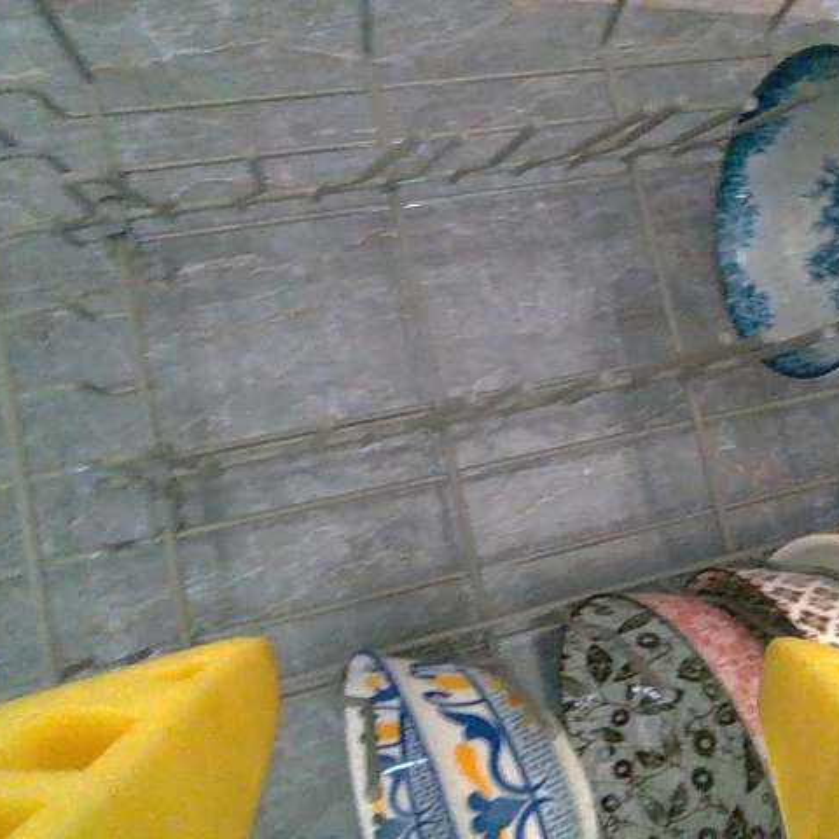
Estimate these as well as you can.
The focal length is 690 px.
### After a vertical flip (top swapped with bottom), which half of the image would the part of the dark floral bowl at (654, 717) be in, left or right?
right

### With the camera held level facing south, which way from centre lies the brown patterned bowl at (818, 610), west or east?
west

